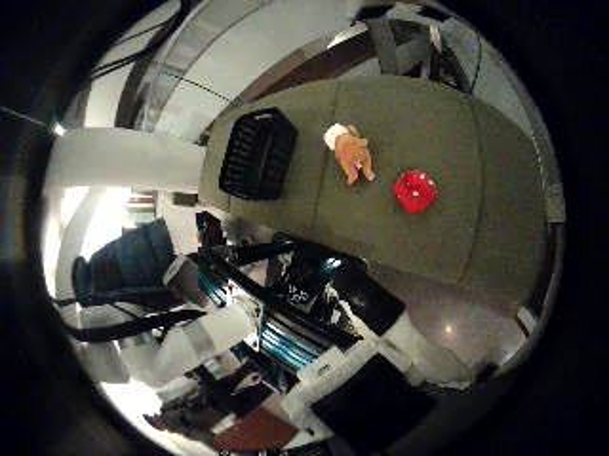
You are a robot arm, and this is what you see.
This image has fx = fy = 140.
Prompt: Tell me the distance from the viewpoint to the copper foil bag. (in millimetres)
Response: can't see any copper foil bag

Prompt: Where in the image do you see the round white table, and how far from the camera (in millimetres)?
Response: not in view

